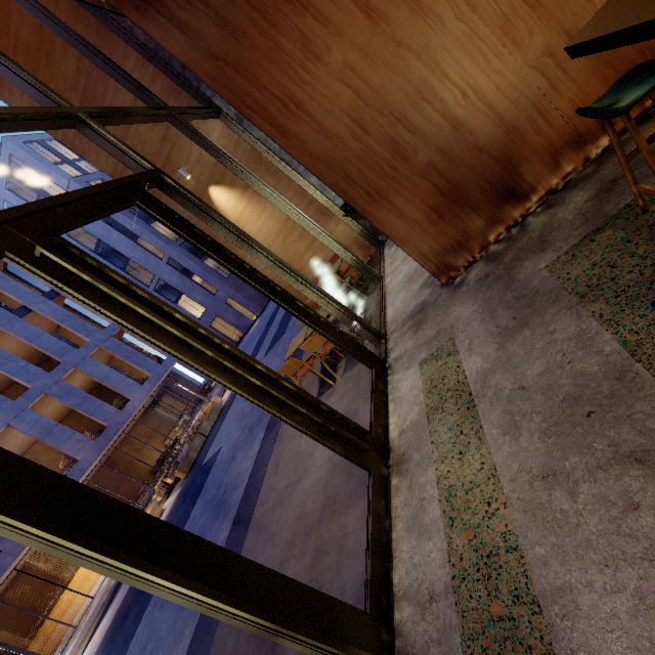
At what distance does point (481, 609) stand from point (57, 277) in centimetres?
331

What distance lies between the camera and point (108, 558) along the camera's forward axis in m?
1.50

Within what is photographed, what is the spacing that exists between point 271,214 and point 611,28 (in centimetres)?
699

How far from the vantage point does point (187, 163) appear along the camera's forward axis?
763 cm

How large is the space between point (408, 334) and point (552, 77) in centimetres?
286

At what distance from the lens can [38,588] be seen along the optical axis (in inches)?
669

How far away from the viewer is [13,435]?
16.5 metres

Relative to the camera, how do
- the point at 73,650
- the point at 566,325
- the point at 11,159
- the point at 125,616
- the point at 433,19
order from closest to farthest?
the point at 566,325, the point at 433,19, the point at 125,616, the point at 73,650, the point at 11,159

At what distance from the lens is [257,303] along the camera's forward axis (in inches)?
1361

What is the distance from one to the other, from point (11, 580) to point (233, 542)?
784 inches

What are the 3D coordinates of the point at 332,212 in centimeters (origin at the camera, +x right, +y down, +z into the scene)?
(11, -273, 777)

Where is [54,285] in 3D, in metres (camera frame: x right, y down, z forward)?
(-1.88, -0.29, 2.25)

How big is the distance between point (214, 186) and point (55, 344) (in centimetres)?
1693

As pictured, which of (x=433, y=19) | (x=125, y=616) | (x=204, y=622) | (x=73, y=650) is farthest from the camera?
(x=73, y=650)

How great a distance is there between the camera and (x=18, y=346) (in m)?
20.2

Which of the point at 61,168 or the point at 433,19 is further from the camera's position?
the point at 61,168

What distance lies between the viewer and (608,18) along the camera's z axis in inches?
74.1

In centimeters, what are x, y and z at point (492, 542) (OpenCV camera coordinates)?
(97, 127, 192)

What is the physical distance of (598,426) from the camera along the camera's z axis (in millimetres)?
1825

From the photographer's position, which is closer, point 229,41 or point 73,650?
point 229,41

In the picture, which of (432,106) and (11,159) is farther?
(11,159)

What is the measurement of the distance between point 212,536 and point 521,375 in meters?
7.49

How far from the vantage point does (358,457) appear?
293 cm
